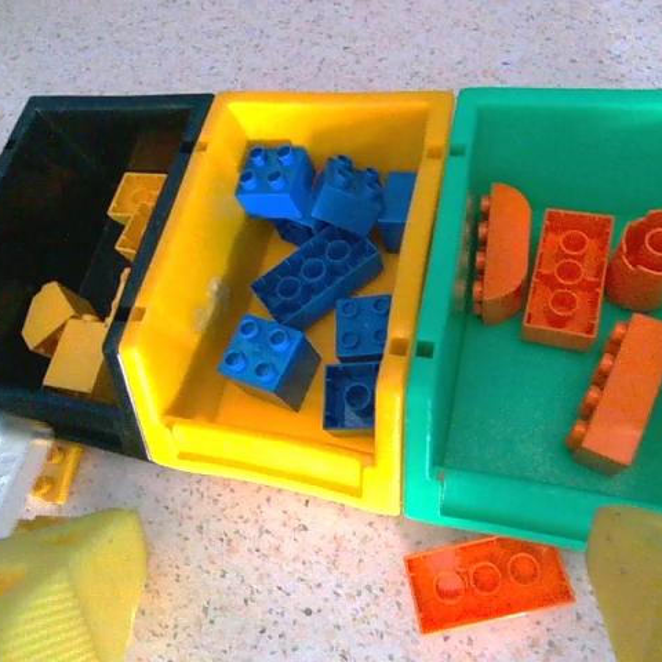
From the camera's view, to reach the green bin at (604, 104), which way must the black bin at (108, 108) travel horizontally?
right
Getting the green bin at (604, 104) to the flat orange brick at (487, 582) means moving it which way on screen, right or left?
left
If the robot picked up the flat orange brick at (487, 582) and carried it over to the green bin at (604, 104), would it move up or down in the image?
up
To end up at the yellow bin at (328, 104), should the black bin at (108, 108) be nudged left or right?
right
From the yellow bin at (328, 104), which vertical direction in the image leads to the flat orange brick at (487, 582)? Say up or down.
down
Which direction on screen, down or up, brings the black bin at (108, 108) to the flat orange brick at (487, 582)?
down
